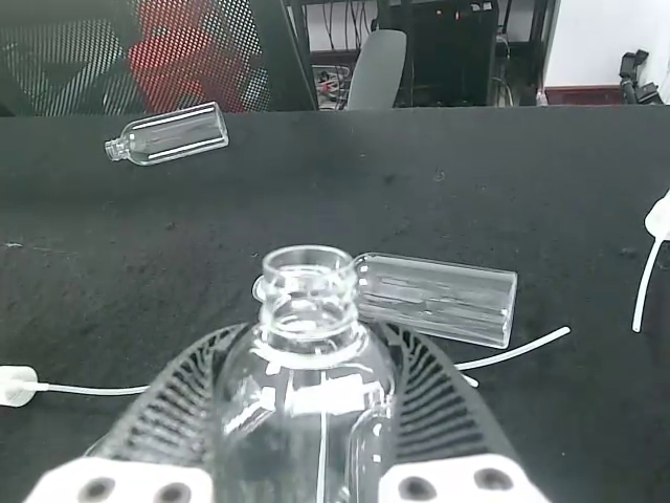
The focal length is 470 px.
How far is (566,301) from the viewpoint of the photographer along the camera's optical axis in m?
0.253

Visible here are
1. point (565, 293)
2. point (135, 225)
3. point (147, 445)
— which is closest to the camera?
point (147, 445)

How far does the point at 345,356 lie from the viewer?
0.335 ft

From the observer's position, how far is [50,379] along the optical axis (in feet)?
0.919

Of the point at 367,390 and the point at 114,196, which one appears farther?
the point at 114,196

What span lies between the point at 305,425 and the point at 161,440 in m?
0.028

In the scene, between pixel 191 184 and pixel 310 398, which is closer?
pixel 310 398

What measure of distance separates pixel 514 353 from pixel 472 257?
0.064m

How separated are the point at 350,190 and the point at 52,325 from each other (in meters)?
0.214

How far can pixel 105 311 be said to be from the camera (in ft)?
1.003

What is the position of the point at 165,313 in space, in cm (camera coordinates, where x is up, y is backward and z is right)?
(-4.1, -29.5, -10.1)

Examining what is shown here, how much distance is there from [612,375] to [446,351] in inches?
3.01

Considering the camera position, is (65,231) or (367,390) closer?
(367,390)

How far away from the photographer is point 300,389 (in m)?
0.101

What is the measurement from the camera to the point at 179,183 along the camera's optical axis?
1.230ft

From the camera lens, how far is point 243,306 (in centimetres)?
28.8

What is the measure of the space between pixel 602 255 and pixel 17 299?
373 millimetres

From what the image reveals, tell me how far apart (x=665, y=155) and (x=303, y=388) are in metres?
0.314

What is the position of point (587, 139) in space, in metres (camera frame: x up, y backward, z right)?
(0.074, -0.326, 0.177)

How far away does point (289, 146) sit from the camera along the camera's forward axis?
0.379 metres

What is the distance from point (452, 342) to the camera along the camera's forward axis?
0.818ft

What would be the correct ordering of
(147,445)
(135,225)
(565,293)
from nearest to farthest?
(147,445) < (565,293) < (135,225)

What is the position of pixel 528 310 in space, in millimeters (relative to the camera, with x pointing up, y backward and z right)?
(-33, -254, 106)
